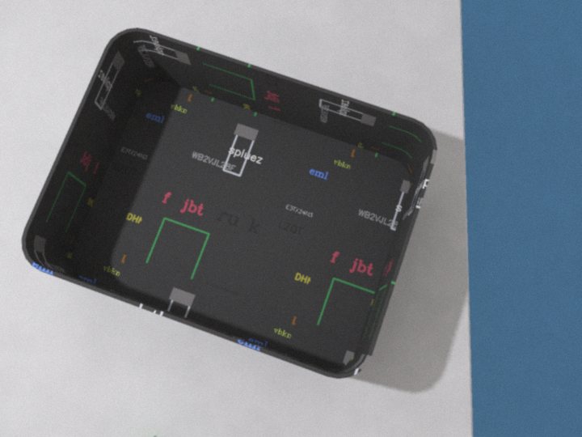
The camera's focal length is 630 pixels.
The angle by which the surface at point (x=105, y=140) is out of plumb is 0°.
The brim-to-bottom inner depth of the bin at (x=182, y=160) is 10.4 centimeters.
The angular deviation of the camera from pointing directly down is 11°.
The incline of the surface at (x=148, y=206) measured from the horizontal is 0°.
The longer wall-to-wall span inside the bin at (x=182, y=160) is 28.4 centimeters.
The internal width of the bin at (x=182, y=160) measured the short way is 21.2 centimeters.
